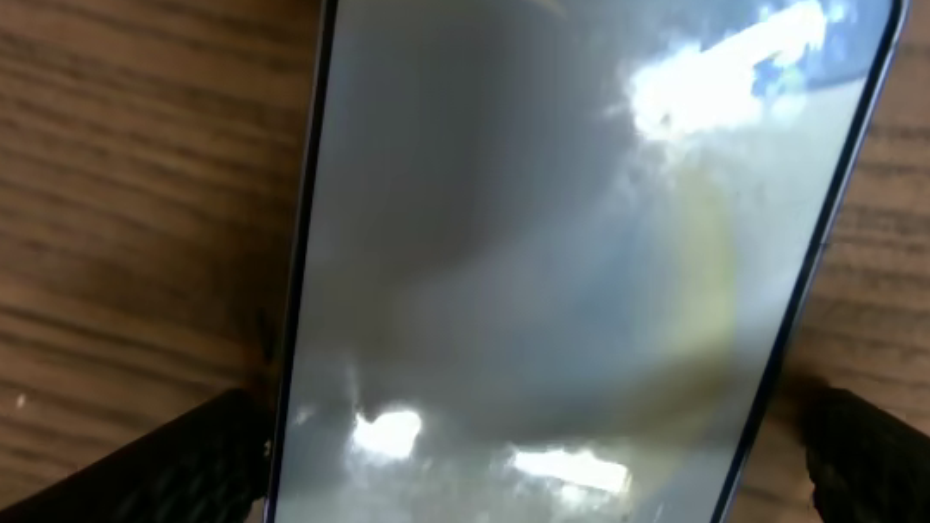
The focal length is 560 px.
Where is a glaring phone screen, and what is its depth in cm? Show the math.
Position in the image: (554, 206)
Opposite edges: (303, 197), (821, 253)
Apparent span = √((821 - 303)² + (253 - 197)²) = 521 px
Real span ≈ 7.4 cm
Distance from the camera = focal length × real span / apparent span = 560 × 7.4 / 521 = 8.0 cm
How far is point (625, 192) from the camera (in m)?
0.077
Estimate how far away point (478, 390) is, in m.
0.086
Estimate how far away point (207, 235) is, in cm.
9.1
